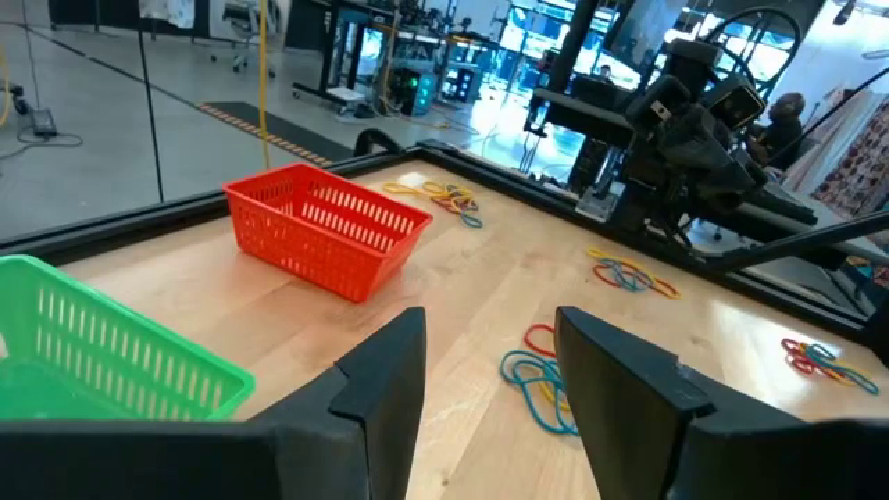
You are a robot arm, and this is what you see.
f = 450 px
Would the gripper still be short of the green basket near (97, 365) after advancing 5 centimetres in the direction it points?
yes
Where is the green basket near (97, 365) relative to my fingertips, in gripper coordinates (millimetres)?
left: 184, down: 72, forward: 92
